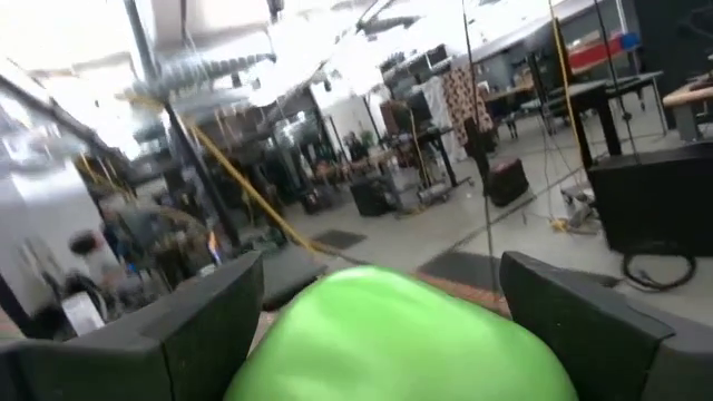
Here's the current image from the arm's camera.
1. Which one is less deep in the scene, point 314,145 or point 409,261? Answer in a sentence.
Checking point 314,145 against point 409,261, the one with less depth is point 409,261.
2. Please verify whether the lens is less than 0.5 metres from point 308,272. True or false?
False.
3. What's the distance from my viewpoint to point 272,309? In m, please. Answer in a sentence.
Point 272,309 is at a depth of 0.9 metres.
